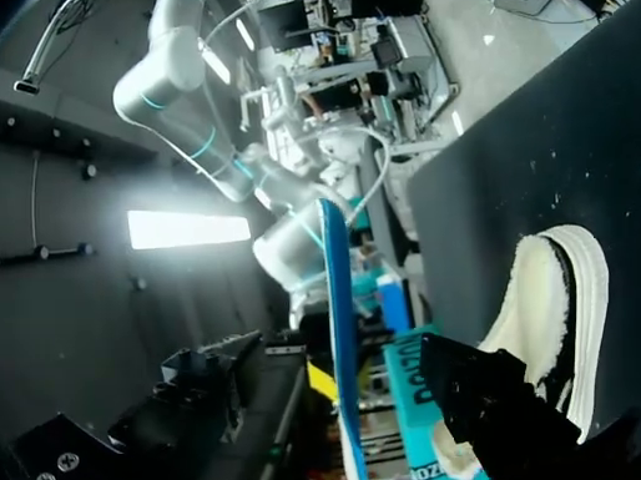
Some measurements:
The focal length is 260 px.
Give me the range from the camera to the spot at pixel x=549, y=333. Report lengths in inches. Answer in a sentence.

From the lens, the spot at pixel x=549, y=333 is about 4.7 inches away.

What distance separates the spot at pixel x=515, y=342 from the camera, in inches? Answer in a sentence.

The spot at pixel x=515, y=342 lies at roughly 6.4 inches from the camera.

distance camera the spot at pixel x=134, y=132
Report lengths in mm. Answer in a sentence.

From the lens, the spot at pixel x=134, y=132 is about 2060 millimetres away.

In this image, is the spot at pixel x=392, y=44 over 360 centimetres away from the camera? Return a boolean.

False

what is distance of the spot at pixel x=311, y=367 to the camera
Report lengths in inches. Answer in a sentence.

Seen from the camera, the spot at pixel x=311, y=367 lies at a depth of 7.5 inches.

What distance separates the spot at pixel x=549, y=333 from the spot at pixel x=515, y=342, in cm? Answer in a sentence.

In the real scene, the spot at pixel x=549, y=333 and the spot at pixel x=515, y=342 are separated by 4.9 centimetres, point to point.

